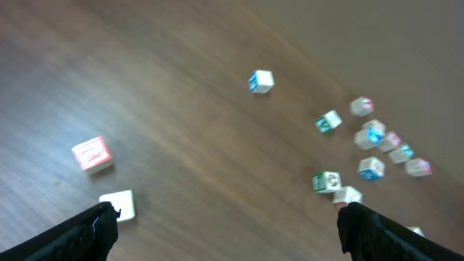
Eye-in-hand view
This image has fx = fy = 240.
In the pointing direction, the distance still to close between the jaws and the pale cube at (259, 82) is 13.1 inches.
The side-to-side move that centers the gripper on the red-faced cube at (92, 153) is 6.1 inches left.
The remaining forward travel before the fingers are even with the red-faced cube at (92, 153) is 6.0 inches.
The left-right offset of the pale cube at (259, 82) with respect to the end effector is 1.8 inches right.
